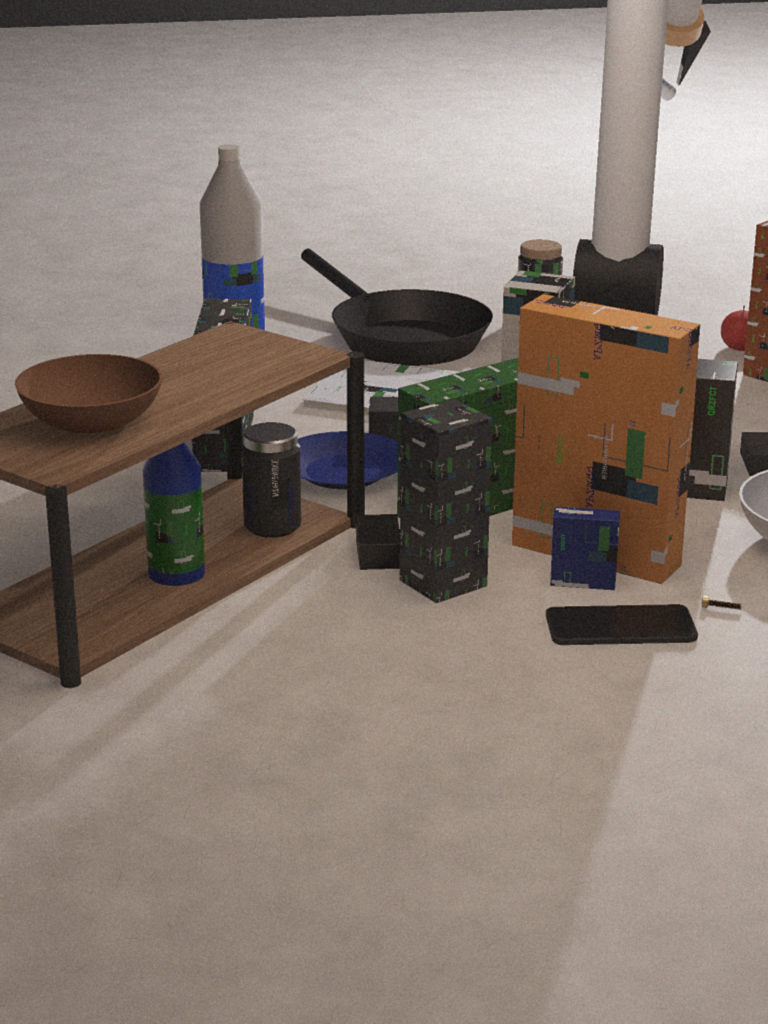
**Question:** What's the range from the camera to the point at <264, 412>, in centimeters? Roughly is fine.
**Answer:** roughly 254 cm

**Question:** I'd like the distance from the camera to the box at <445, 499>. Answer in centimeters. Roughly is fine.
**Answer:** roughly 199 cm

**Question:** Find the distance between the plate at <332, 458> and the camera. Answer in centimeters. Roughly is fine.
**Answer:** roughly 239 cm

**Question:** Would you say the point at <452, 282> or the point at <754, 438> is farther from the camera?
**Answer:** the point at <452, 282>

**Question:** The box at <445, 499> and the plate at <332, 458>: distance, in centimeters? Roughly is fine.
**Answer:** roughly 42 cm

